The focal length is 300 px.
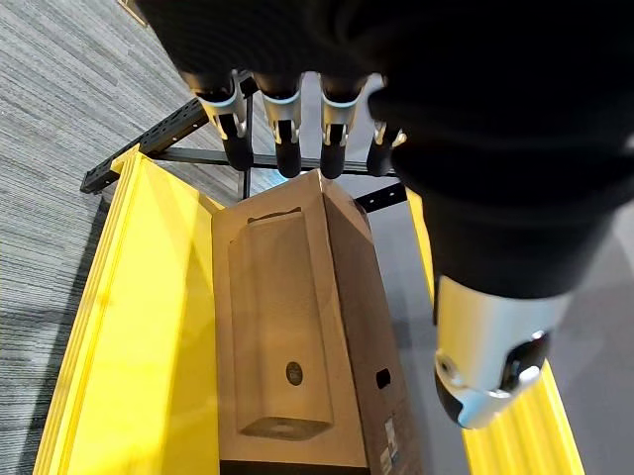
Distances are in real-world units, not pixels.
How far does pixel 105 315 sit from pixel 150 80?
0.740m

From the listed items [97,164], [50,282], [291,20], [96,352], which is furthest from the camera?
[97,164]

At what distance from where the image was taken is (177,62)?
0.076 meters

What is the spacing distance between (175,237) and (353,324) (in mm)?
345

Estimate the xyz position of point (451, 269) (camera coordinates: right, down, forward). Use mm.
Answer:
(31, 6, 73)

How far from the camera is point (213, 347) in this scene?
51.9 centimetres

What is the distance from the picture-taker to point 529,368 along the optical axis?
0.081 meters

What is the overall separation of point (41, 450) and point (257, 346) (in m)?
0.274

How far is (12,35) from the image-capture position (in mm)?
562

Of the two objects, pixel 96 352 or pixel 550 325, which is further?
pixel 96 352

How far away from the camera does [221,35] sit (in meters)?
0.062

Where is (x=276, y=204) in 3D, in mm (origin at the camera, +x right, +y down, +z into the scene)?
(-95, -81, 577)

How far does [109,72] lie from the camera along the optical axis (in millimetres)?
736

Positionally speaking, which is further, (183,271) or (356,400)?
(183,271)

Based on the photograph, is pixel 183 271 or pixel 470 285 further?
pixel 183 271

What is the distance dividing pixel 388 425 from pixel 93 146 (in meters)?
0.780

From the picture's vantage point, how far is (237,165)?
0.166m

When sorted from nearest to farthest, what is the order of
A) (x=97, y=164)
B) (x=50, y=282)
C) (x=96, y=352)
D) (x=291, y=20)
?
(x=291, y=20)
(x=96, y=352)
(x=50, y=282)
(x=97, y=164)

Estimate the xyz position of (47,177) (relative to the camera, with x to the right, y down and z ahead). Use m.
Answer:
(-0.508, -0.124, 0.540)

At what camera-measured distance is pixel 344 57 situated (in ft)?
0.207

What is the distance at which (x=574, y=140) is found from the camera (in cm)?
4.6

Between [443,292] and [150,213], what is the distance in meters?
0.545

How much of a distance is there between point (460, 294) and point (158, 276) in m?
0.504
